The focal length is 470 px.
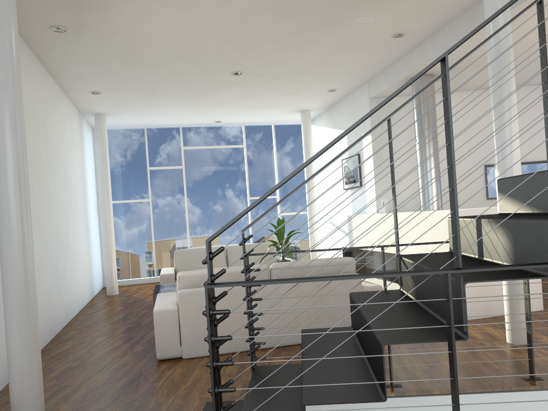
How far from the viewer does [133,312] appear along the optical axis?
16.1 ft

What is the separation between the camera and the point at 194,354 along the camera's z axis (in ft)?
10.2

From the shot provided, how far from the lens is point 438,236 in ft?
12.5

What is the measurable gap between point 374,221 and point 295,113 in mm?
2732

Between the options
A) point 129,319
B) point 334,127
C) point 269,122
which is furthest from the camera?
point 269,122

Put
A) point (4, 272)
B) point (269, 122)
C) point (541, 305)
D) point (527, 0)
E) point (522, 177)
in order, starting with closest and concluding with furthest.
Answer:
point (522, 177) → point (4, 272) → point (527, 0) → point (541, 305) → point (269, 122)

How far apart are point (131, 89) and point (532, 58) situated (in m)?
4.06

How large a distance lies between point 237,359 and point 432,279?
5.48 feet

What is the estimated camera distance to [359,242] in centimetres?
537

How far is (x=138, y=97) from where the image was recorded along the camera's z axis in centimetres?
558

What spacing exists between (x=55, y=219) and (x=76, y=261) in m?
0.99

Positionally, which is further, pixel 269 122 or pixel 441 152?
pixel 269 122

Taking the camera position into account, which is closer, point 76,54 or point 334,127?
point 76,54

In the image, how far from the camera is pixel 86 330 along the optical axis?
13.8 ft

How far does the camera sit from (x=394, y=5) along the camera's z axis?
3.55 m

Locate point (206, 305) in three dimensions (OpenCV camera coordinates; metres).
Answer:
(-0.19, 0.25, 1.35)

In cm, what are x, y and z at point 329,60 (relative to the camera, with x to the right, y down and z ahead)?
(56, -157, 473)

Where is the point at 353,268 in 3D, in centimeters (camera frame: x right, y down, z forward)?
(57, 37, 343)

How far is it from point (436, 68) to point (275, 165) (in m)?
3.68

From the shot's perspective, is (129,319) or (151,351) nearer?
(151,351)

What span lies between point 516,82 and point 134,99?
4.40 meters

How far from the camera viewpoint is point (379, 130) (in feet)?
18.4

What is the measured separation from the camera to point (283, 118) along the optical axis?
739 cm
